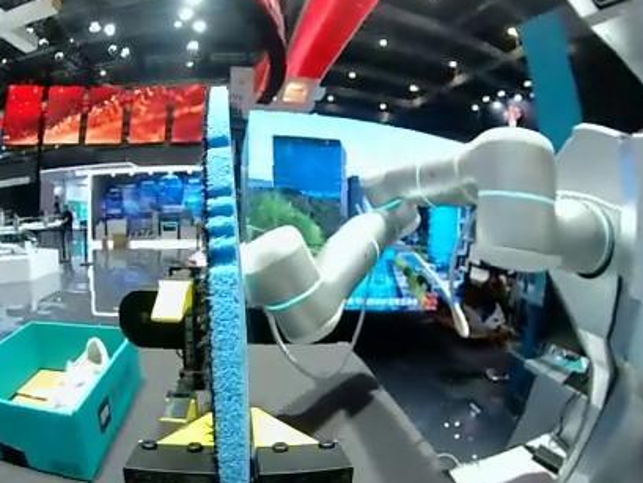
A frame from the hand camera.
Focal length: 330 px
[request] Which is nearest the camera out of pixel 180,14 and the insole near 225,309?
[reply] Pretty sure it's the insole near 225,309.
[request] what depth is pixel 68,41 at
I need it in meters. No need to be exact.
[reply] The camera is 4.1m from pixel 68,41.
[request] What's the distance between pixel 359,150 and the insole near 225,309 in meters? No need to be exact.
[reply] roughly 2.5m
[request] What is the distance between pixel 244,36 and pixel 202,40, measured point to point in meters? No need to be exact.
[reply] roughly 0.8m
